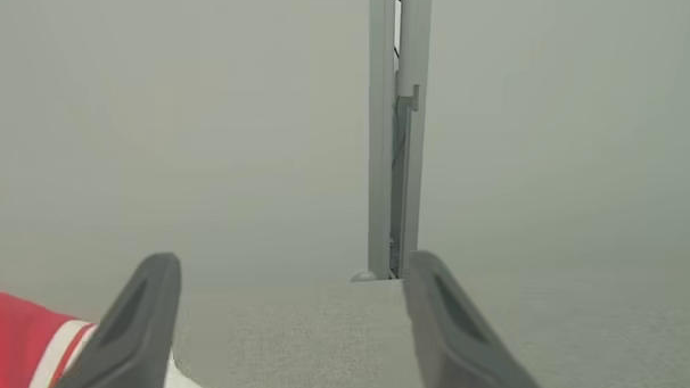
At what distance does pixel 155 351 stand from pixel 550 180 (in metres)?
0.774

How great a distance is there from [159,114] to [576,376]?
559mm

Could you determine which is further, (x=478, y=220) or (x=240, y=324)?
(x=478, y=220)

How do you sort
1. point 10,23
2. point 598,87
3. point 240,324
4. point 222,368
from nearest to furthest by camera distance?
point 222,368
point 240,324
point 10,23
point 598,87

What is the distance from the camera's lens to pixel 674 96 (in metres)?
0.764

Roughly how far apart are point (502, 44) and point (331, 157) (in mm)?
257

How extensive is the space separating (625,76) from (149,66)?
0.605 m

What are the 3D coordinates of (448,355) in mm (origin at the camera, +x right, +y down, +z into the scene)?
(15, 23, 79)

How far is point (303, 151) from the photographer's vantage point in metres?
0.740

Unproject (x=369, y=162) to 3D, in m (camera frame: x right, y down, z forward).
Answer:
(0.032, -0.042, 0.756)

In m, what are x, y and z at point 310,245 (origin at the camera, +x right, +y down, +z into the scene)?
(-0.048, 0.072, 0.782)

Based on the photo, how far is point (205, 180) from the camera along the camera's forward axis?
735 millimetres

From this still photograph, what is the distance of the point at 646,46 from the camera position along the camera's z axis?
0.743m

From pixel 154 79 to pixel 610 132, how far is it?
1.966 ft

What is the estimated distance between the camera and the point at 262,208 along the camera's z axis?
0.757m

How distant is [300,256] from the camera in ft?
2.578

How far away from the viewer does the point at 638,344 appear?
0.391m

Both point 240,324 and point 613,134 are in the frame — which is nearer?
point 240,324

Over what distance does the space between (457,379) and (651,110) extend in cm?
80.5

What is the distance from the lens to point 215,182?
0.738 m

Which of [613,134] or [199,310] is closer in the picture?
[199,310]

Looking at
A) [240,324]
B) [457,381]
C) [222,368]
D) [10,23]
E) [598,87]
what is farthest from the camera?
[598,87]

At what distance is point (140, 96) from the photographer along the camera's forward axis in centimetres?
69.1
